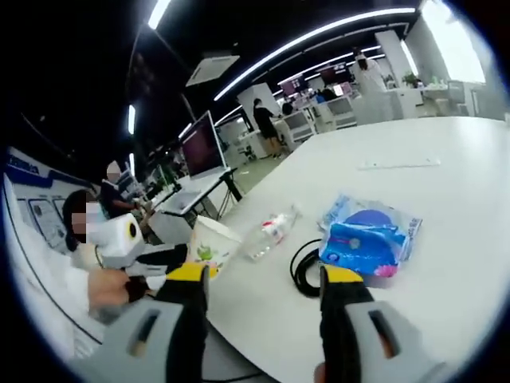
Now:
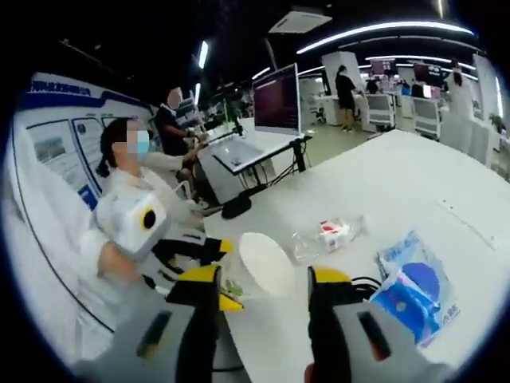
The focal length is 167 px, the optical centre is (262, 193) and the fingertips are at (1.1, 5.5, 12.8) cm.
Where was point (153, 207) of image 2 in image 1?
[133, 221]
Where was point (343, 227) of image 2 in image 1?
[278, 217]
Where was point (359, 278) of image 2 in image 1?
[306, 245]
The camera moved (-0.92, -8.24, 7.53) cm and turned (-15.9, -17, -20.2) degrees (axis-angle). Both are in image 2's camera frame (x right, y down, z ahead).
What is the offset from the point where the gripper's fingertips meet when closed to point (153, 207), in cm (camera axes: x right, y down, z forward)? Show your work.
Same point in image 1: (133, 221)
Lens distortion: too large to triangulate
Depth by eye ≈ 15.9 cm
Right of the camera ≈ -12.3 cm
Down from the camera ≈ 1.5 cm
From the fingertips = (right, down, depth) - fingertips = (-12.3, 1.5, 15.9) - (1.1, 5.5, 12.8) = (-13.4, -4.0, 3.1) cm
Between the fingers? no
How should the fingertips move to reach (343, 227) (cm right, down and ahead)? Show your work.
Same point in image 1: (278, 217)
Lens distortion: too large to triangulate
Depth by eye ≈ 28.1 cm
Right of the camera ≈ 15.1 cm
Down from the camera ≈ 6.2 cm
From the fingertips = (right, down, depth) - fingertips = (15.1, 6.2, 28.1) - (1.1, 5.5, 12.8) = (14.0, 0.7, 15.3) cm
Between the fingers? no
